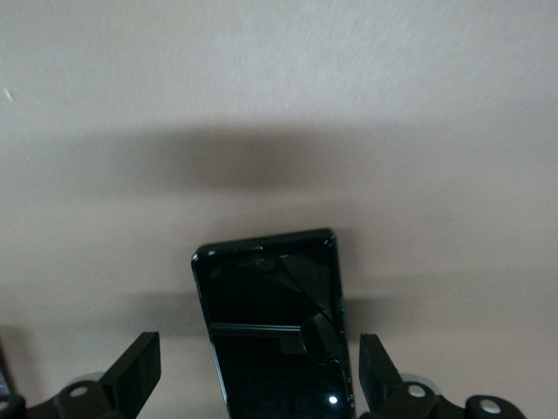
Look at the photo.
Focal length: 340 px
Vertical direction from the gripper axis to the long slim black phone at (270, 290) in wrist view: Up.
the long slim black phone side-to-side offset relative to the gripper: 0.2 inches to the right.
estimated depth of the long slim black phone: 6.2 inches.
